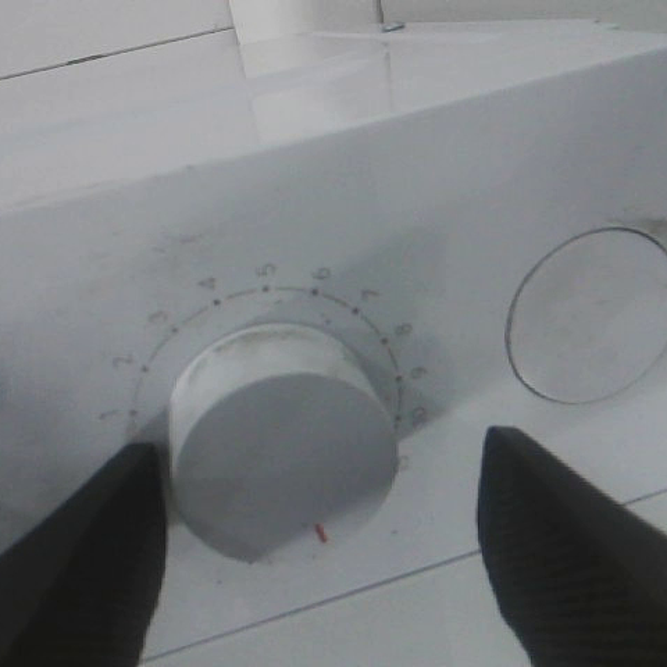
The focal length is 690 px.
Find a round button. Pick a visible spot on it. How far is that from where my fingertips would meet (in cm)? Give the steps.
Where the fingertips would meet: pixel (302, 488), depth ≈ 12.0 cm
Round button: pixel (594, 316), depth ≈ 12.8 cm
Ahead = object depth - fingertip depth = 12.8 - 12.0 = 0.8 cm
Right of the fingertips ≈ 5.4 cm
Down from the fingertips ≈ -3.0 cm
Straight-line distance = √(ahead² + right² + down²) = √(0.8² + 5.4² + (-3.0)²) = 6.2 cm
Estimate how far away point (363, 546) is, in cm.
13.8
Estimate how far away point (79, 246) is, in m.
0.108
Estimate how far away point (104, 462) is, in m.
0.101
